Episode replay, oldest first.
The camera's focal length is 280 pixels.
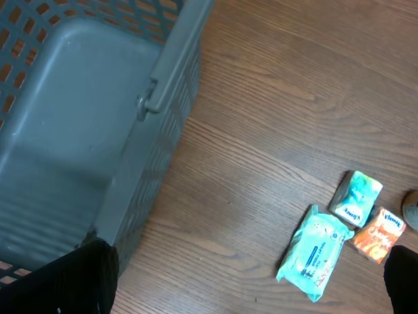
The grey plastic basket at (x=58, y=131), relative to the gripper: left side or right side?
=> Easy: left.
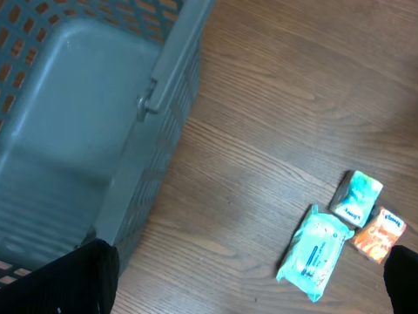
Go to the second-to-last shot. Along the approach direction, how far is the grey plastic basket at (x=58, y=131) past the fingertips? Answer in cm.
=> 31.6 cm forward.
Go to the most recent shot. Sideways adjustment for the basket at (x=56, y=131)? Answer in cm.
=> Something like 28.4 cm to the left.
